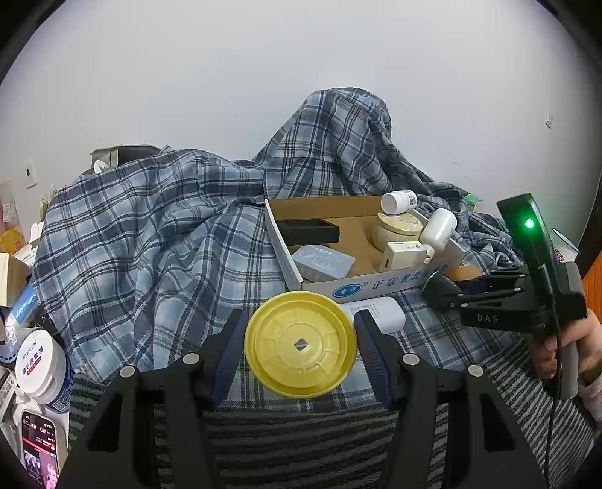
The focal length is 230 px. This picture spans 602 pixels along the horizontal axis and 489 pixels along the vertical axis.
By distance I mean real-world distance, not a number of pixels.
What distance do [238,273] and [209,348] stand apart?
0.576 ft

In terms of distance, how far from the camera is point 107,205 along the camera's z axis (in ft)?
0.74

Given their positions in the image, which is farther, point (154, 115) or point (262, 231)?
point (154, 115)

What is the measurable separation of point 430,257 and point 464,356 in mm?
138

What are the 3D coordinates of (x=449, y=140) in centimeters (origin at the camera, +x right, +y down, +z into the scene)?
(44.0, -33.4, 52.1)

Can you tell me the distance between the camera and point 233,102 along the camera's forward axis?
1.311ft

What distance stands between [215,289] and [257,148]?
37.2 cm

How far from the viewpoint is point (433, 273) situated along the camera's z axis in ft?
0.82

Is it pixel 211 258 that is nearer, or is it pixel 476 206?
pixel 211 258

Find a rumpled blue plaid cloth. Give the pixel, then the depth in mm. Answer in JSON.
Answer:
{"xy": [151, 233], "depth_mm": 249}

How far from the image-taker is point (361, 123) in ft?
1.12

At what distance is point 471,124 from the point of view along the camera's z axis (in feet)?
1.61

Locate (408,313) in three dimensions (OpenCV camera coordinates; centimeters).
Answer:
(11.3, 6.4, 22.1)

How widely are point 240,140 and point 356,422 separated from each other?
0.52 metres

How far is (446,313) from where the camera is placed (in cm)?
22.1

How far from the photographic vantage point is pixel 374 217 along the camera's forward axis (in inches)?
15.52

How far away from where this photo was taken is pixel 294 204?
34.2cm

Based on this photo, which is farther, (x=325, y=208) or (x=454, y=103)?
(x=454, y=103)

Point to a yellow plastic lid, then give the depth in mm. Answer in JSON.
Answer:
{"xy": [301, 344], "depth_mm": 109}
